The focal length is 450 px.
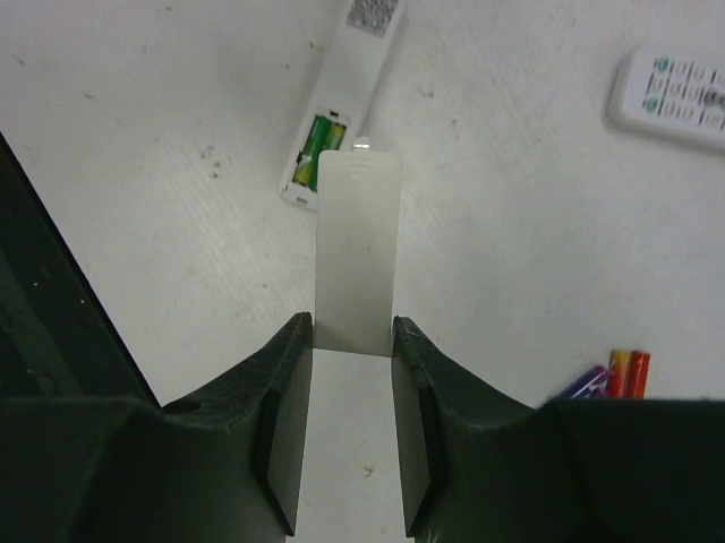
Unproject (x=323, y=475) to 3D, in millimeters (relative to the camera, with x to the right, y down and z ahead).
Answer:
(-26, 146, 313)

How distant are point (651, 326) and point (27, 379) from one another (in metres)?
0.44

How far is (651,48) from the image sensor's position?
27.2 cm

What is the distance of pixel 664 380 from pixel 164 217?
36.2cm

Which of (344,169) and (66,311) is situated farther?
(66,311)

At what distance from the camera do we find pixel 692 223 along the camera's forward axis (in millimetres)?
298

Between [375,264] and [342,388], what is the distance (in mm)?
197

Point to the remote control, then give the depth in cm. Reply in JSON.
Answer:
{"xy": [360, 45], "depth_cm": 27.6}

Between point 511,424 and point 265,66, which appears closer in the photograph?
point 511,424

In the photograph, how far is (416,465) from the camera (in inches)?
3.23

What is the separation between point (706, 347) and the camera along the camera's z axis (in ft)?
1.00

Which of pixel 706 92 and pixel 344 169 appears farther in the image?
pixel 706 92

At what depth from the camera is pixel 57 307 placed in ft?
1.01

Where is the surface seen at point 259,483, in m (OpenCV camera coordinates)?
(-0.015, 0.031, 0.064)

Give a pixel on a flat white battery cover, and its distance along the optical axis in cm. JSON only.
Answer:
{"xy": [357, 249], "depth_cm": 13.1}

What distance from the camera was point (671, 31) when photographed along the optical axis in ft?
0.95

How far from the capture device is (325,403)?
310mm

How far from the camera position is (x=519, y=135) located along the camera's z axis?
0.30 m

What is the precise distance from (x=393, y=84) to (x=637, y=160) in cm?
17.1
